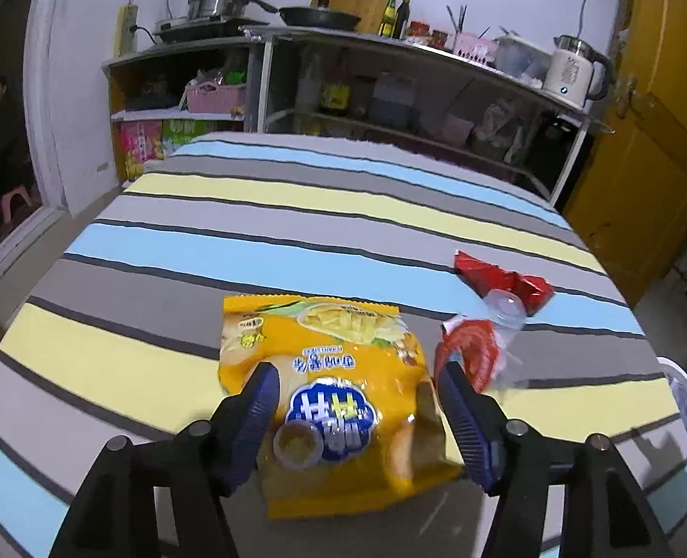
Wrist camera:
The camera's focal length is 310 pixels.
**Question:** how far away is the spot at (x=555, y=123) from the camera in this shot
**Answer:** Somewhere near 96.9 cm.

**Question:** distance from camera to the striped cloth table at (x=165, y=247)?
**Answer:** The camera is 20.1 cm from the striped cloth table at (x=165, y=247).

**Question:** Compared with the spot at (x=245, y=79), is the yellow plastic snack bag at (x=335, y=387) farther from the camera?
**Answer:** No.

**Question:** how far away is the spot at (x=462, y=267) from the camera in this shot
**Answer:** Roughly 22.8 cm.

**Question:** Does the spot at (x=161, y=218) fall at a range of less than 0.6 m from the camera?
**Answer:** Yes.

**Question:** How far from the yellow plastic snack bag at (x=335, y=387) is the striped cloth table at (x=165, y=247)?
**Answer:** 16.5 cm or so.

